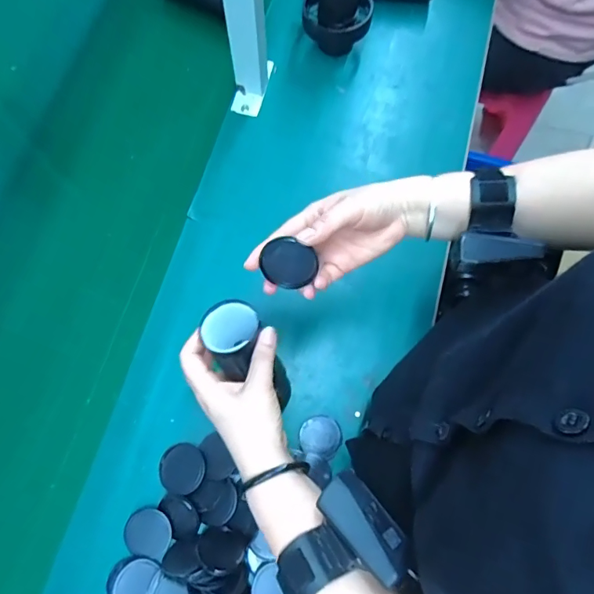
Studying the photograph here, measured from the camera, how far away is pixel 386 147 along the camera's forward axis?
648 mm

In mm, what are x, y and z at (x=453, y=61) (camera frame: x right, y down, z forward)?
(249, -375, 711)

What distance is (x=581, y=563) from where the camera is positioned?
148 mm

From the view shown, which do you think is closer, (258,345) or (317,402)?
(258,345)

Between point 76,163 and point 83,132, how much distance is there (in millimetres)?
65

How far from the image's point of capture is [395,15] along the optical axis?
28.45 inches

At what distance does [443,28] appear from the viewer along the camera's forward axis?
730mm

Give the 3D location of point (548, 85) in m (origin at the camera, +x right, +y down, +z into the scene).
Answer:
(0.558, -0.468, 0.990)

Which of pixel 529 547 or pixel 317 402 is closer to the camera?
pixel 529 547

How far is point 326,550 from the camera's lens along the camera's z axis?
306 millimetres

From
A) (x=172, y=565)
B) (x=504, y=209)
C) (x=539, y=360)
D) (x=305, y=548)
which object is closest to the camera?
(x=539, y=360)

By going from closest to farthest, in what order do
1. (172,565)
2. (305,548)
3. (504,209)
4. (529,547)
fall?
(529,547)
(305,548)
(504,209)
(172,565)

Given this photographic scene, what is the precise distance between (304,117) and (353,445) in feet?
1.524

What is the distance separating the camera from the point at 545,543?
160 mm

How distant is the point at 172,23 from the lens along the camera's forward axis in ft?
2.585

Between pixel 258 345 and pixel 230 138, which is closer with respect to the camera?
pixel 258 345

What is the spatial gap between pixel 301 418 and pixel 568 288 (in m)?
0.373

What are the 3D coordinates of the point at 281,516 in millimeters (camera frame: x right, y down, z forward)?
(-11, 162, 330)

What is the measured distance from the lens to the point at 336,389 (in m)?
0.541

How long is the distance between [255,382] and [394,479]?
15.8 cm

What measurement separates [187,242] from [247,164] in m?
0.138

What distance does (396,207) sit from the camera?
0.390 meters
